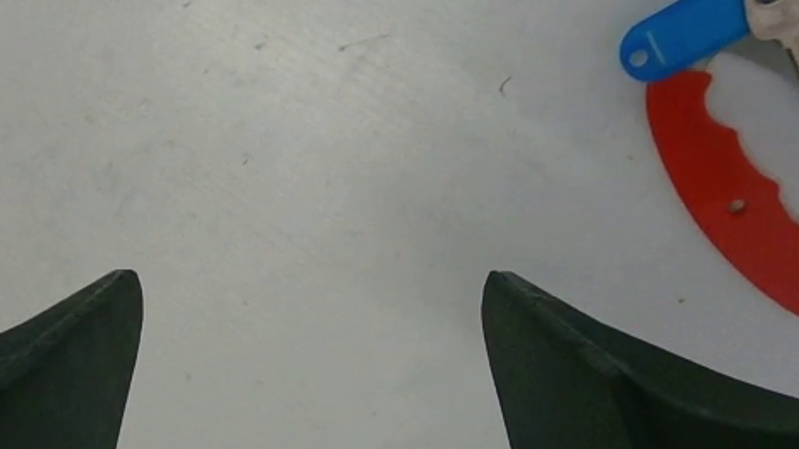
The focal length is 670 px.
**Question:** Pushing the bare silver key @ <787, 7> from its right side in the image, would it travel toward the middle or the edge of the photo?
**Answer:** The middle

**Question:** To push the blue-headed key @ <705, 21> off the farther of the photo's left and right edges, which side of it do I poke, left or right?
**Answer:** Right

